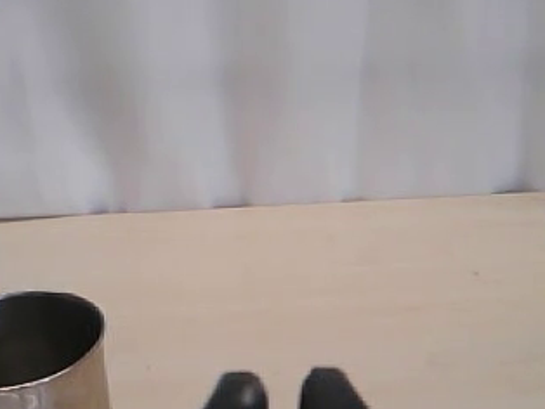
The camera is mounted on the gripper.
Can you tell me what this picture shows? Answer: A shiny metal cup stands at the left of a light tabletop in front of a pale curtain, with two dark gripper tips at the bottom edge.
Looking at this photo, what's the depth of the table mug at (21, 404)? Answer: I'd say 14.4 inches.
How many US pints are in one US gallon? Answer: 8 pints
depth of the surface at (278, 312) Answer: 22.4 inches, roughly.
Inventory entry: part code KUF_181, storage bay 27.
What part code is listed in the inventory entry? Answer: The part code listed is KUF_181.
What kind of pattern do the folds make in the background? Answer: Soft vertical folds
In this picture, how far from the camera is the surface at (131, 85)? Answer: The camera is 26.7 inches from the surface at (131, 85).
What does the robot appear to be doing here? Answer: Probably handling a cup
